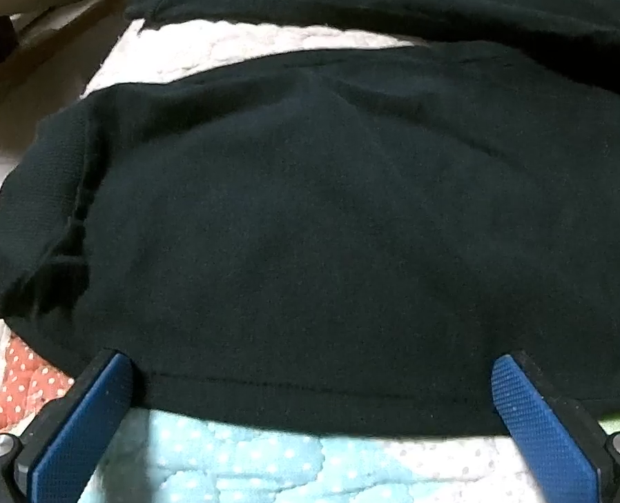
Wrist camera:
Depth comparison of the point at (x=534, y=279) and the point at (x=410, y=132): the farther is the point at (x=410, y=132).
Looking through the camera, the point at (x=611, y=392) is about 3.9 in away.
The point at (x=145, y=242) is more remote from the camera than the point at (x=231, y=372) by 0.8 in.
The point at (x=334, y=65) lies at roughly 6.8 in from the camera.
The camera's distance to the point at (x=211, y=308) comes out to 4.6 in.
